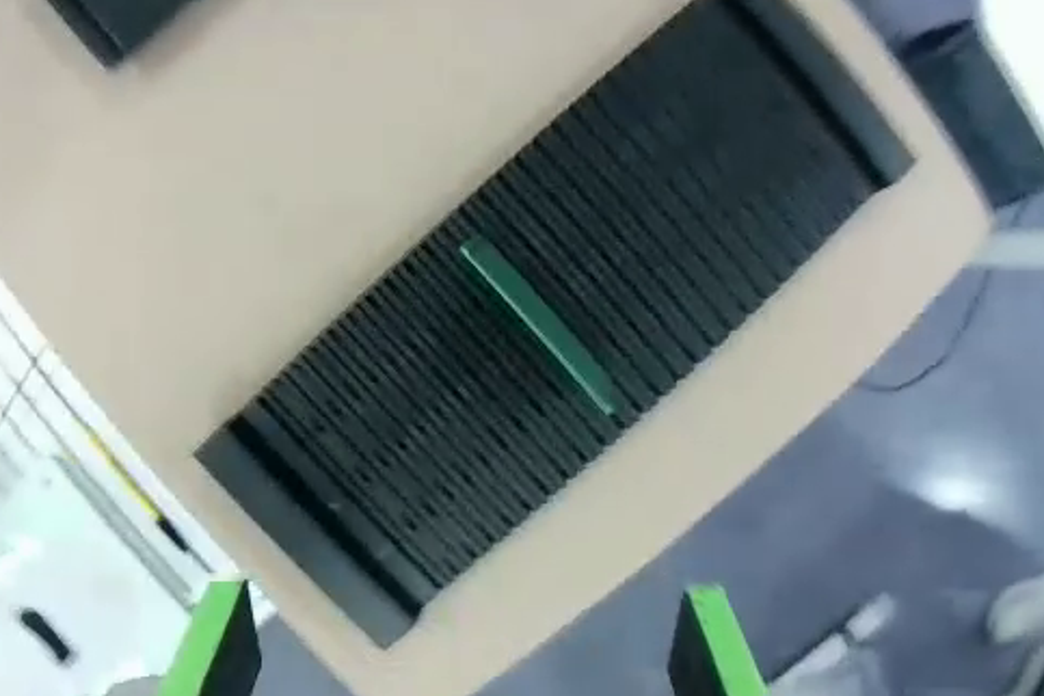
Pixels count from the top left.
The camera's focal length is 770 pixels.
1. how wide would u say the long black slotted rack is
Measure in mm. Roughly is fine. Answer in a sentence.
The estimated width of the long black slotted rack is 175 millimeters.
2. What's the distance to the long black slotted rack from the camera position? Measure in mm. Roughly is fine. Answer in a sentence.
From where the picture was taken, the long black slotted rack is about 465 millimeters away.
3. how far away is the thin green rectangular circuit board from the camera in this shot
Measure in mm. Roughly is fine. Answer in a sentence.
The thin green rectangular circuit board lies at roughly 460 millimeters from the camera.
